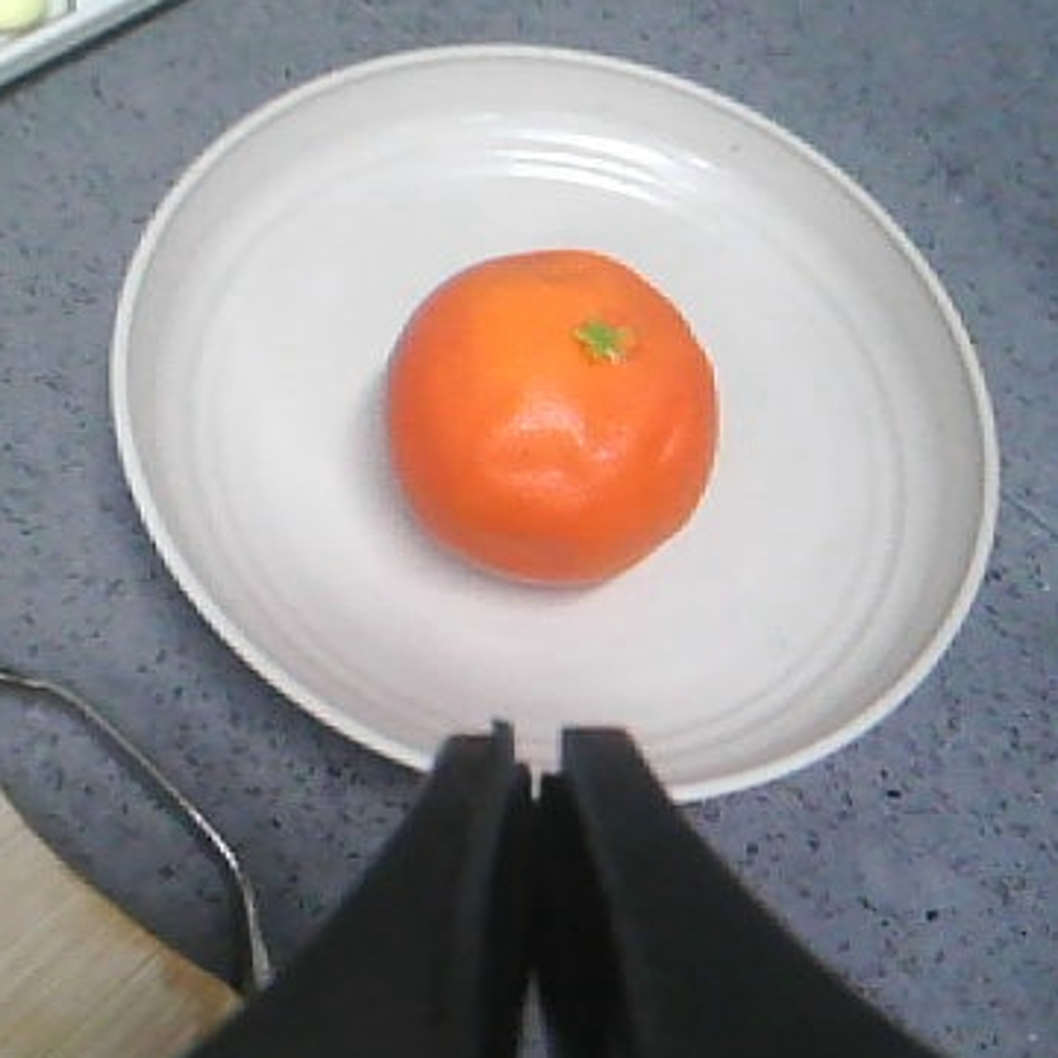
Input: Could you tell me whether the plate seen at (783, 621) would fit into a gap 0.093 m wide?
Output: no
